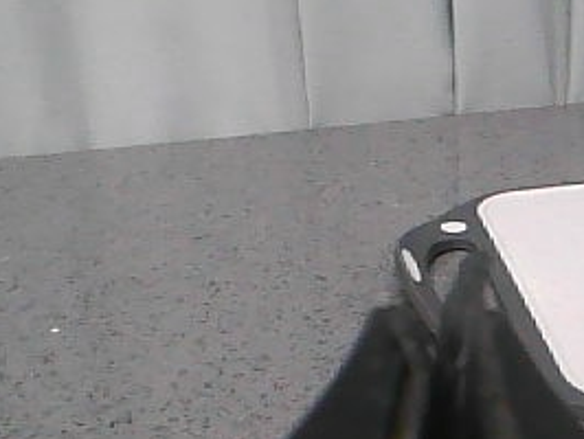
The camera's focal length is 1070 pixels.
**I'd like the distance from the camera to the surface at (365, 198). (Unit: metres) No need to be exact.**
0.68 m

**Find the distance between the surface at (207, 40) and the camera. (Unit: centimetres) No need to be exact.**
79 cm

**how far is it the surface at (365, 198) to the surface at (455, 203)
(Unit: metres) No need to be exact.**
0.06 m

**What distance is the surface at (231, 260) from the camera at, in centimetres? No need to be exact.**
62 cm

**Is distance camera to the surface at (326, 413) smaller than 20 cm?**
yes

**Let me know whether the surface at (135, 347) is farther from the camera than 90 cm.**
no

